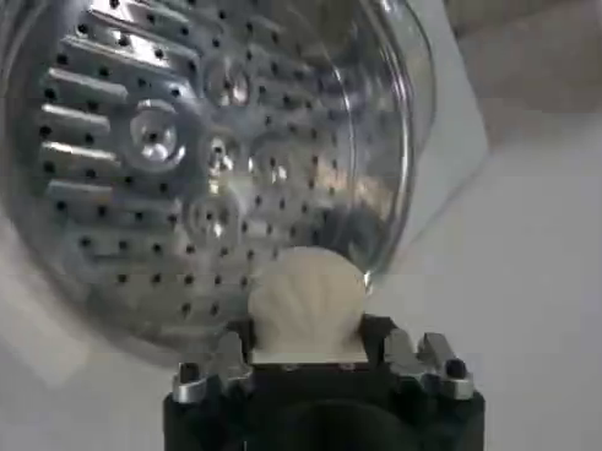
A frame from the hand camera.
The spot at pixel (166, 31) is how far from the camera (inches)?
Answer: 11.2 inches.
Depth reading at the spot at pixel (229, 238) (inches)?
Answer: 12.8 inches.
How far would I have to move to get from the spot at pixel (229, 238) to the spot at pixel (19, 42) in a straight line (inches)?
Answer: 7.3 inches.
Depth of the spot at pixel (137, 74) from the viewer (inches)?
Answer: 10.8 inches.
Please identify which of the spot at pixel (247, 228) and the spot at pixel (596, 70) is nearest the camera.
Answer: The spot at pixel (247, 228).
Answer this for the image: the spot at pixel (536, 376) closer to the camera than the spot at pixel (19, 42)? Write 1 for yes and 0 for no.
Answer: 0
